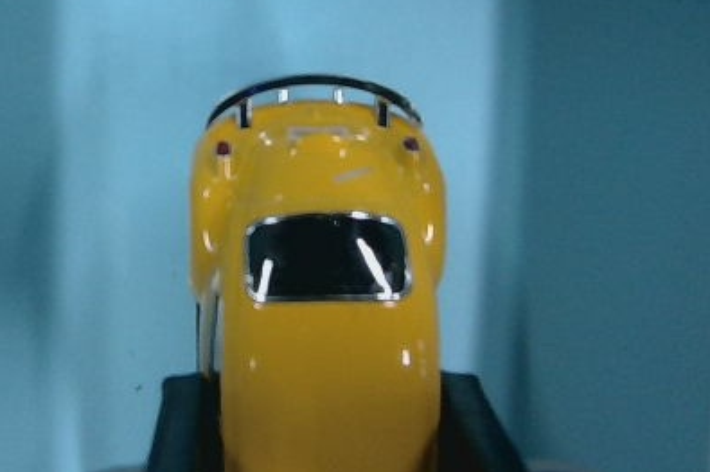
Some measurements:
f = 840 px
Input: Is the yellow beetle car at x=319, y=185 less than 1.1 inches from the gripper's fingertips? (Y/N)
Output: N
